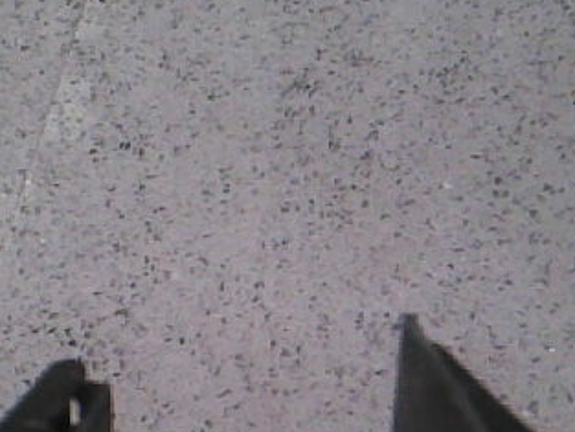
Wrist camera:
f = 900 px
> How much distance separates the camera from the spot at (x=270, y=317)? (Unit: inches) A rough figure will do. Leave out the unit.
11
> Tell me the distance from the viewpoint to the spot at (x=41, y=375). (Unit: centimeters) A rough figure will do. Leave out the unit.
26
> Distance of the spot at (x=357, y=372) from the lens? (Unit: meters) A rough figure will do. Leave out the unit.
0.26
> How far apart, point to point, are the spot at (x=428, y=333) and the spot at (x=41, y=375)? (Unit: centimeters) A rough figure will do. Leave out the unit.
11
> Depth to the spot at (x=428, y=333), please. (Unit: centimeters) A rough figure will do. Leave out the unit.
27
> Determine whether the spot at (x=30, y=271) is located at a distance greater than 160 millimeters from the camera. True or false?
true
